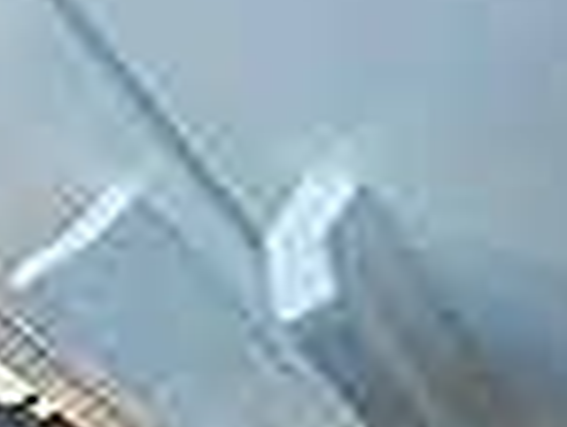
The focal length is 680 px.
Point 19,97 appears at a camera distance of 16.5 cm.
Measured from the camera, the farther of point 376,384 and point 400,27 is point 376,384.
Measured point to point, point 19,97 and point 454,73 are 11.5 cm apart.
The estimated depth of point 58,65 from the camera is 14.4 cm.
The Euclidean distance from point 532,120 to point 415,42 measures 1.8 cm.
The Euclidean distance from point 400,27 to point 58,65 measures 8.4 cm.
